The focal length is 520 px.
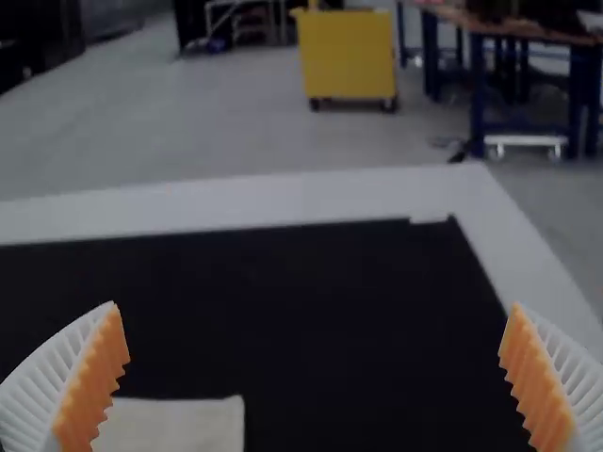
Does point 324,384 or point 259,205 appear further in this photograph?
point 259,205

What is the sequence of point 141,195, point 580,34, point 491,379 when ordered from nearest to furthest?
point 491,379, point 141,195, point 580,34

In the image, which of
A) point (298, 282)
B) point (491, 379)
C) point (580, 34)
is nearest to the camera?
point (491, 379)

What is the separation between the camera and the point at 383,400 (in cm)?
49.7

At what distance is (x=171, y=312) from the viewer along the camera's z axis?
65.6 cm

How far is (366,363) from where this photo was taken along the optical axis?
54.9cm

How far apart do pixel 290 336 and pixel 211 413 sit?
0.482 ft

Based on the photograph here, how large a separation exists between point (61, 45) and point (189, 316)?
6364 mm

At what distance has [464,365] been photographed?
524mm

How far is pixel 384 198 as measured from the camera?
2.896 ft

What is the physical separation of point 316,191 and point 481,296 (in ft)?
1.302

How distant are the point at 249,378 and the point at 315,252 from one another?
10.09 inches

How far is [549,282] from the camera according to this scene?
636 mm

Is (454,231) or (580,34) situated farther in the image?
(580,34)

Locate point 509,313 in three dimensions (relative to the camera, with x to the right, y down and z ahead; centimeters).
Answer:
(24.9, 9.4, 59.7)

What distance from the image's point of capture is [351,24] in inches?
123.17

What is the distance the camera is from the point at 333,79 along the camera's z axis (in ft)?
11.059

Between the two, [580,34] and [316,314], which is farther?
[580,34]

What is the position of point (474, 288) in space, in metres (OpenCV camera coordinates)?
(0.215, 0.067, 0.642)

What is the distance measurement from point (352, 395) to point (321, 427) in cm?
5.1

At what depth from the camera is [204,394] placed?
526 mm

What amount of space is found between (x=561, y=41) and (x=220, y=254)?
2.272m

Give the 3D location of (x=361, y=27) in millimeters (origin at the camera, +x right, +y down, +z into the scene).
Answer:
(343, -1366, 3123)
